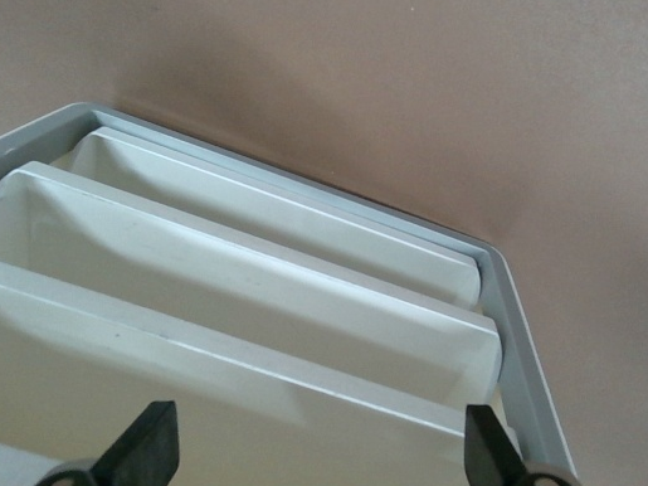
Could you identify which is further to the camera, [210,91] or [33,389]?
[210,91]

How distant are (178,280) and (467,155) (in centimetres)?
18.2

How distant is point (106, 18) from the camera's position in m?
0.288

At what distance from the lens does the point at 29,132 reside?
258 mm

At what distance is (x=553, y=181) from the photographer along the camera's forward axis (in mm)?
292

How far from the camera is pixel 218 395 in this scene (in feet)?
0.652

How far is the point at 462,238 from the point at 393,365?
99 mm

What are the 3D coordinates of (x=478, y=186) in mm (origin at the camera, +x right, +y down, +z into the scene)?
(97, -35, 302)

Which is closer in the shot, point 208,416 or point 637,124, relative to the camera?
point 208,416

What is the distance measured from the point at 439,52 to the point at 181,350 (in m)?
0.203

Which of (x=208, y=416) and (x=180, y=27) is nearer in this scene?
(x=208, y=416)

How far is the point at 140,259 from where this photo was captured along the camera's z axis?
25.8cm

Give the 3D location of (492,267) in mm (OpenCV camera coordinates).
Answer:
(106, 15, 301)

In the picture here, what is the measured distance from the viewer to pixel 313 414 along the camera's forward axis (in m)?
0.195

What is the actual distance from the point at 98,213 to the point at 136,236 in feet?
0.067

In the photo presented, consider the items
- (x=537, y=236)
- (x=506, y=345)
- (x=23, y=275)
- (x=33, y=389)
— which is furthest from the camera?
(x=537, y=236)

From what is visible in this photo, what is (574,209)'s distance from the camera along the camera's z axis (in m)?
0.298

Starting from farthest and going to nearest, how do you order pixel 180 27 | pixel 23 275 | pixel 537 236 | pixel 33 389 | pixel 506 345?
pixel 537 236 > pixel 180 27 > pixel 506 345 > pixel 33 389 > pixel 23 275

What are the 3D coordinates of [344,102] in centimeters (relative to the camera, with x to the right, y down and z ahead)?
(1.2, -8.3, 28.9)

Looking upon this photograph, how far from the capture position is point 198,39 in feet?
0.934

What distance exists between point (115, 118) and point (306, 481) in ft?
0.766

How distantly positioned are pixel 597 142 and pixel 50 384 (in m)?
0.306

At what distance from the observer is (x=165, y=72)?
0.298 metres
